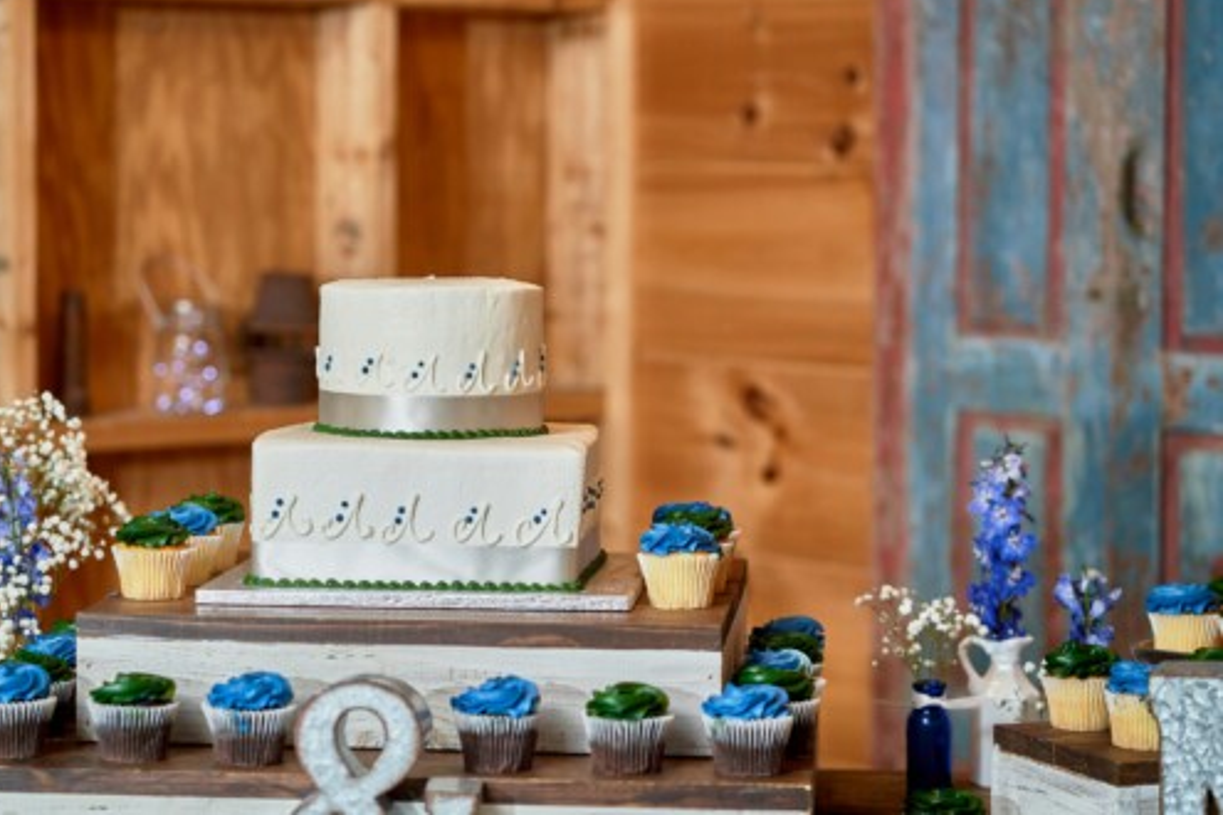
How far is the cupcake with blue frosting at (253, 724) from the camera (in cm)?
209.8
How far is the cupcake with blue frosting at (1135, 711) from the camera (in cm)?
214.5
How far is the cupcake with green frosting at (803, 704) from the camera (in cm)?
217.8
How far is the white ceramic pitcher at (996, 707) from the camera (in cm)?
264.6
